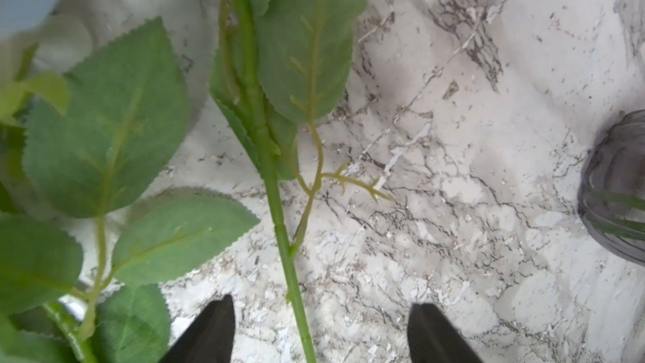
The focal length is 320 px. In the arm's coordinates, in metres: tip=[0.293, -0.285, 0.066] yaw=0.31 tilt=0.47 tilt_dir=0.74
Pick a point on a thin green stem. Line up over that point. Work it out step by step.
Thin green stem: at (251, 90)
Where the gripper would land: (273, 230)
Offset right in the image ≈ -0.009 m
Offset up in the image ≈ 0.060 m
Image right, in the arm's axes = (cos(yaw), sin(yaw)) = (cos(0.31), sin(0.31)) = (0.952, 0.305)
Image up, in the arm's axes = (-sin(yaw), cos(yaw)) = (-0.305, 0.952)
Move = offset right * image right + offset up * image up = -0.009 * (0.952, 0.305) + 0.060 * (-0.305, 0.952) = (-0.027, 0.054) m
New position = tip + move = (0.293, -0.285) + (-0.027, 0.054) = (0.266, -0.231) m
Distance to move = sqrt((-0.027)^2 + 0.054^2) = 0.060 m
Lined up to begin with (within 0.02 m)? 0.060 >= 0.02, so no
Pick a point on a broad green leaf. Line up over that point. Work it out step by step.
Broad green leaf: at (98, 151)
Where the gripper would land: (273, 230)
Offset right in the image ≈ -0.054 m
Offset up in the image ≈ 0.047 m
Image right, in the arm's axes = (cos(yaw), sin(yaw)) = (cos(0.31), sin(0.31)) = (0.952, 0.305)
Image up, in the arm's axes = (-sin(yaw), cos(yaw)) = (-0.305, 0.952)
Move = offset right * image right + offset up * image up = -0.054 * (0.952, 0.305) + 0.047 * (-0.305, 0.952) = (-0.066, 0.028) m
New position = tip + move = (0.293, -0.285) + (-0.066, 0.028) = (0.227, -0.257) m
Distance to move = sqrt((-0.066)^2 + 0.028^2) = 0.072 m
Lined up to begin with (within 0.02 m)? 0.072 >= 0.02, so no
